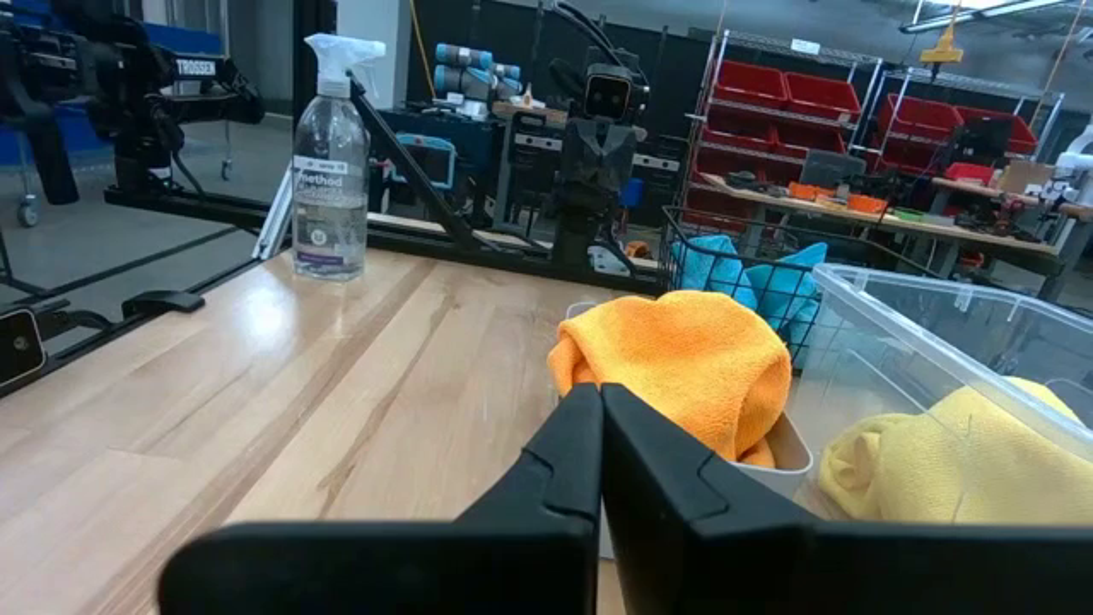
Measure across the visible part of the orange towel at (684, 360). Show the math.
True size: about 13.2 cm
Edge pixels: (578, 318), (784, 400)
Apparent size = sqrt((784 - 578)^2 + (400 - 318)^2) = 222 px
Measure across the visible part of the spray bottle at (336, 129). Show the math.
True size: about 25.2 cm
Edge pixels: (321, 277), (346, 37)
Apparent size = sqrt((346 - 321)^2 + (277 - 37)^2) = 241 px
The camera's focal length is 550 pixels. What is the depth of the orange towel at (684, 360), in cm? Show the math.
Distance from the camera = focal length * true size / apparent size = 550 * 13.2 / 222 = 32.7 cm
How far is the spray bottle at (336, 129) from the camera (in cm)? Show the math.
Distance from the camera = focal length * true size / apparent size = 550 * 25.2 / 241 = 57.5 cm
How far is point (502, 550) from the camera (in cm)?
3.4
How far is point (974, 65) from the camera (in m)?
3.985
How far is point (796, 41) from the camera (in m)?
4.088
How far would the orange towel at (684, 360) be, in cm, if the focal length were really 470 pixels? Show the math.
Distance from the camera = focal length * true size / apparent size = 470 * 13.2 / 222 = 27.9 cm
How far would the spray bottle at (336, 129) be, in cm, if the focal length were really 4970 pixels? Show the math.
Distance from the camera = focal length * true size / apparent size = 4970 * 25.2 / 241 = 519.7 cm
